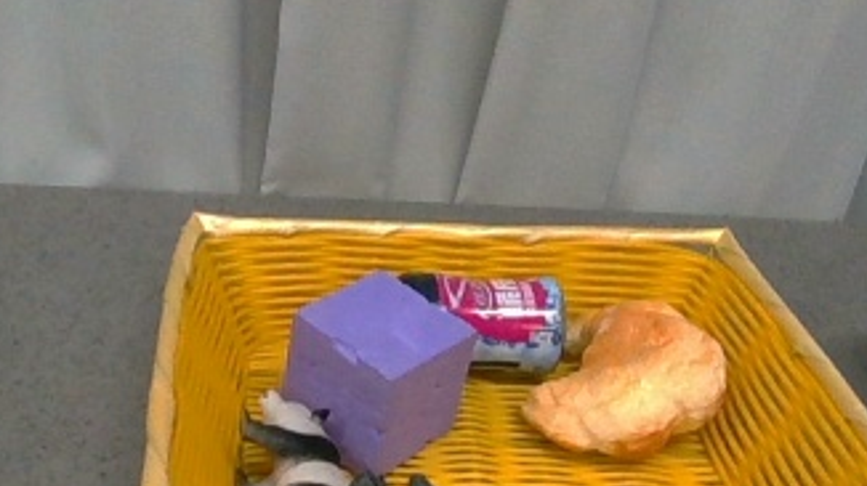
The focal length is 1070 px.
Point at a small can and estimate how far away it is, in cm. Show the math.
Position in the image: (519, 317)
Endpoints: (481, 363), (483, 281)
Size in the image = sqrt((483 - 481)**2 + (363 - 281)**2) = 82 px
Physical size ~ 3.9 cm
Depth = focal length * physical size / size in the image = 1070 * 3.9 / 82 = 50.9 cm
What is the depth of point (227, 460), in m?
0.448
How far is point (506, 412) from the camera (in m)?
0.505
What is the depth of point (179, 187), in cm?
66.8
